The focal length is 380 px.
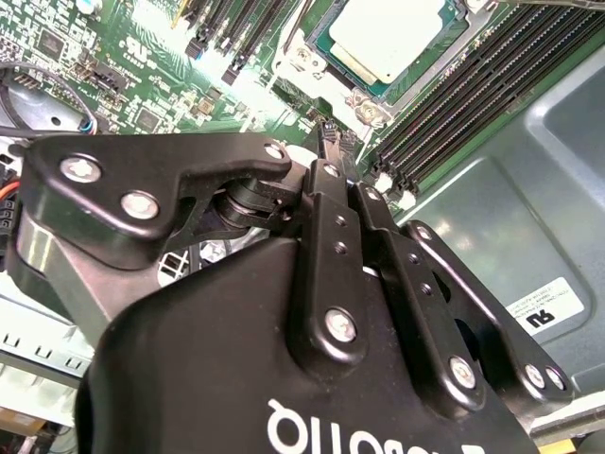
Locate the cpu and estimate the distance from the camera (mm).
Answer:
(388,39), 179 mm

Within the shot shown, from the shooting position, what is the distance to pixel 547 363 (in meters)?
0.098

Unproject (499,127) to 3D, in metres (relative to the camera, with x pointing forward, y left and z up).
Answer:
(0.211, -0.113, 0.056)

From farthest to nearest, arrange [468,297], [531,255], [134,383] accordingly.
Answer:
[531,255] → [468,297] → [134,383]

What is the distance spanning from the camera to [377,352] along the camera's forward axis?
0.078 m

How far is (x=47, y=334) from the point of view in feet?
0.728

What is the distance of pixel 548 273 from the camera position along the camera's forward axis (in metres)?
0.150

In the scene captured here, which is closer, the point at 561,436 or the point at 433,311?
the point at 433,311

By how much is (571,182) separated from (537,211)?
1.8cm

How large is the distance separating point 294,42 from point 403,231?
116 mm

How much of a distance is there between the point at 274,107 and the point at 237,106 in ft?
0.069

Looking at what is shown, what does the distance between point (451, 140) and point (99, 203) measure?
0.652 ft

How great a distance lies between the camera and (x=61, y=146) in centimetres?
7.4

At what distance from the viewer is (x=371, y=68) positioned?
18.8cm

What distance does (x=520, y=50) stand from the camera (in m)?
0.185

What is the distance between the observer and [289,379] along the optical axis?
6.3 centimetres

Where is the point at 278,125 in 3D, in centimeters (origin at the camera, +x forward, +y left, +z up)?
(21.8, 1.3, 5.8)
